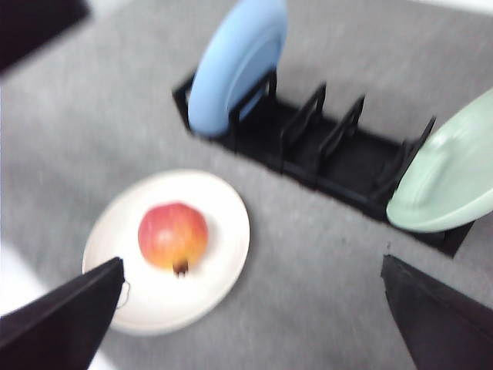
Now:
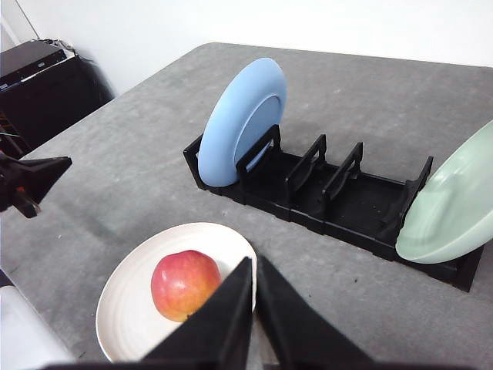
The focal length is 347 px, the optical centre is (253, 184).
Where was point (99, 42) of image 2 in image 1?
out of view
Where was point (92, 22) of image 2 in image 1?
out of view
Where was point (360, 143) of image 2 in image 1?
[361, 99]
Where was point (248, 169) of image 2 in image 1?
[241, 119]
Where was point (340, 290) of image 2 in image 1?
[328, 249]
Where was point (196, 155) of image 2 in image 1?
[186, 96]
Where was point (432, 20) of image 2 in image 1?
out of view
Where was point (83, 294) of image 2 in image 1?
[68, 239]
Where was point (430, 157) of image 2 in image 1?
[433, 119]
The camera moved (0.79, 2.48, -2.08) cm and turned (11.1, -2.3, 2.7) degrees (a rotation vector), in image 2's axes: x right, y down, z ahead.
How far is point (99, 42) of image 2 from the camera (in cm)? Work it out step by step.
Same point in image 1: out of view, so can't triangulate
Depth by eye ≈ 147.1 cm
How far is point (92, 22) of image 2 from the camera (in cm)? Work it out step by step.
Same point in image 1: out of view, so can't triangulate
Depth by eye ≈ 140.7 cm
